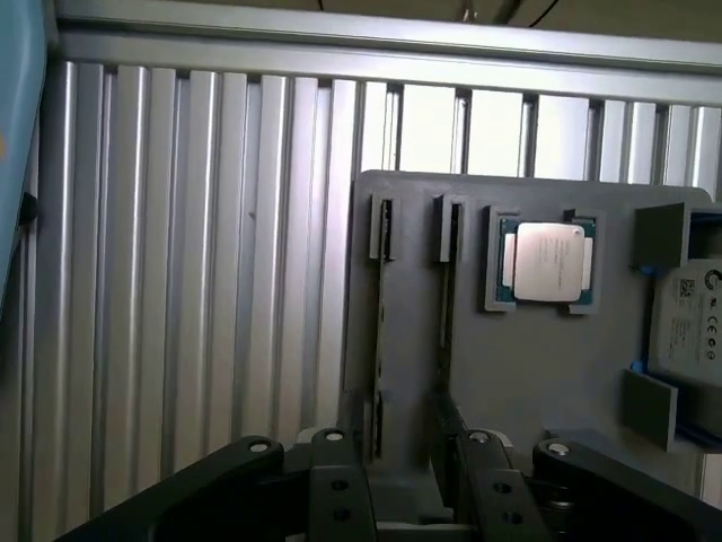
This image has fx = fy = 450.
- how far apart pixel (472, 169) and the grey holder at (530, 361)
Round it.
- 0.12 metres
- how far apart pixel (226, 349) and pixel (80, 424)
Round it.
- 0.09 metres
- how far apart pixel (53, 361) and pixel (675, 86)
Round it.
- 0.40 metres
- how far apart pixel (170, 193) and pixel (590, 242)
Round it.
- 0.24 metres
- From the camera, how far is the grey holder at (530, 361)? Round it.
- 0.25 metres
- Is pixel (675, 86) in excess of 0.13 metres from the lens?
- yes
